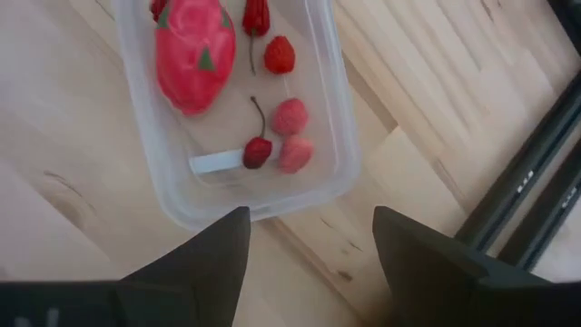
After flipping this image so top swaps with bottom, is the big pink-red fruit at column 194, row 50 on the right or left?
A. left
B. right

A.

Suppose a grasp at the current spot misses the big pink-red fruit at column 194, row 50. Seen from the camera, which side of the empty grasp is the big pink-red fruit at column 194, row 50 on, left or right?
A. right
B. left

B.

